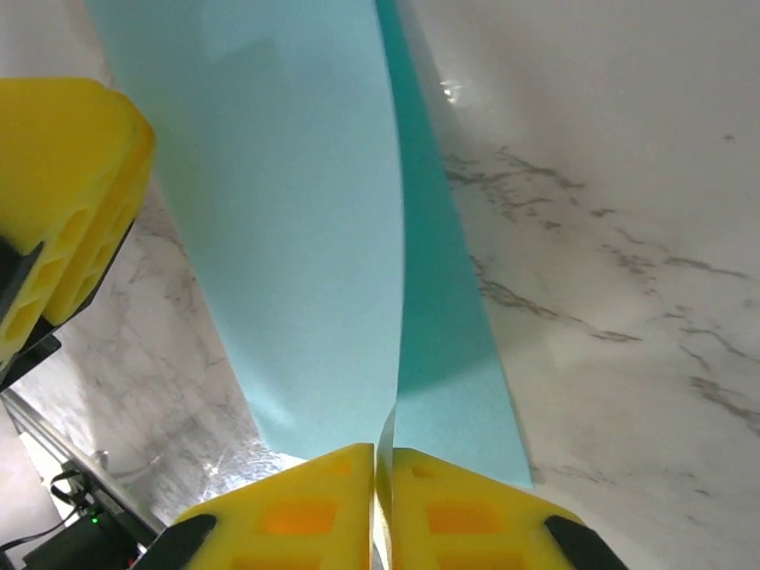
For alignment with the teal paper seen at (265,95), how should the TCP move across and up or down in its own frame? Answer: Left by 2.8 centimetres; up by 6.7 centimetres.
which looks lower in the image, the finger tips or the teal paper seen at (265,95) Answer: The finger tips.
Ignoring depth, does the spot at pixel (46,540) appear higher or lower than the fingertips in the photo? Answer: Lower.
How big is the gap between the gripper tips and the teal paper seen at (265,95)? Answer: 8.7 centimetres.
